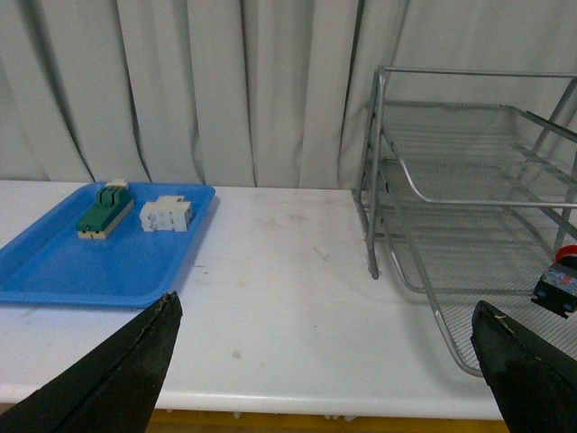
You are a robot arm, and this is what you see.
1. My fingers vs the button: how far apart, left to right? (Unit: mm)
238 mm right
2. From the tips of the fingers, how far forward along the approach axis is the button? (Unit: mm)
173 mm
